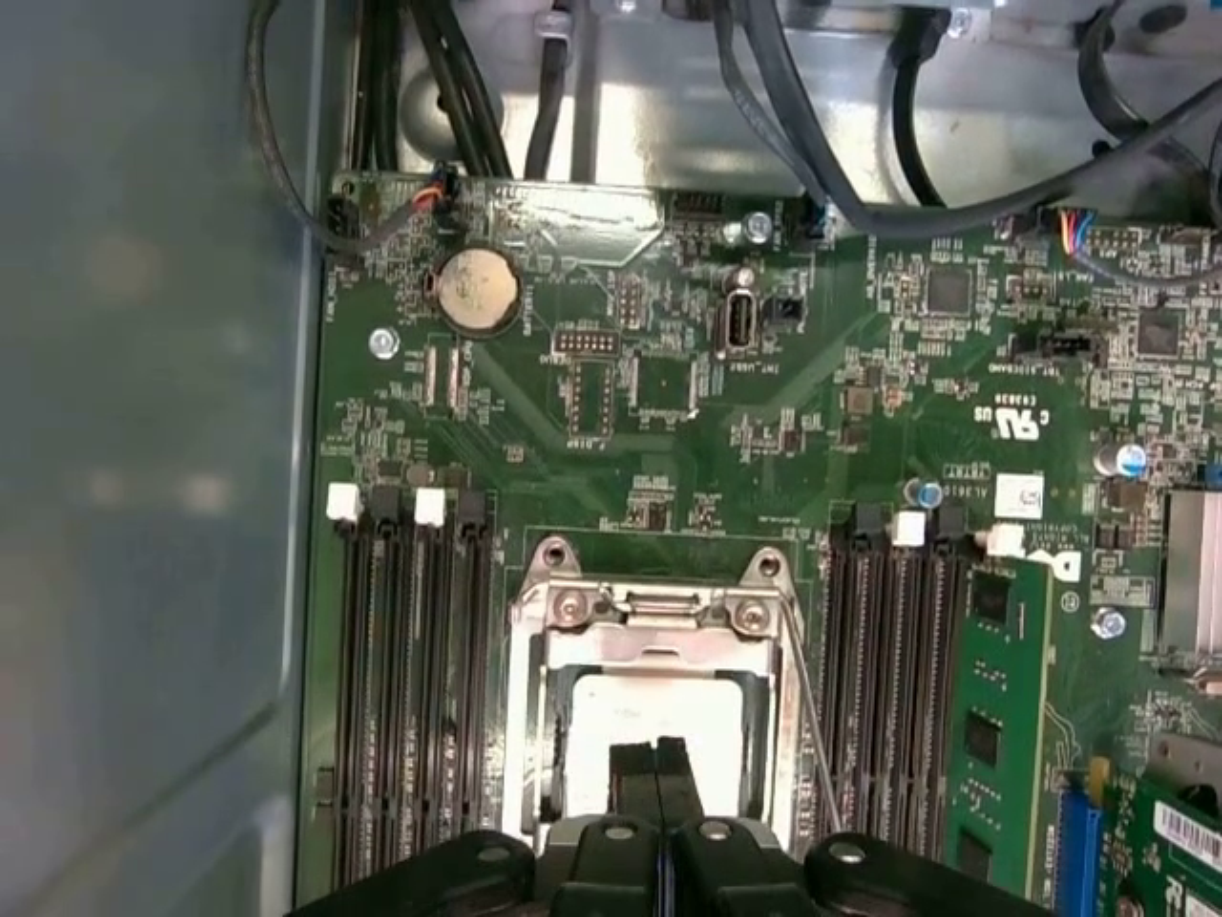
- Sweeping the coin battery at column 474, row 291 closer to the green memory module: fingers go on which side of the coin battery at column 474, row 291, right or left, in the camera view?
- Left
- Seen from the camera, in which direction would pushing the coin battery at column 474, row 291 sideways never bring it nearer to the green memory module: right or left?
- Left
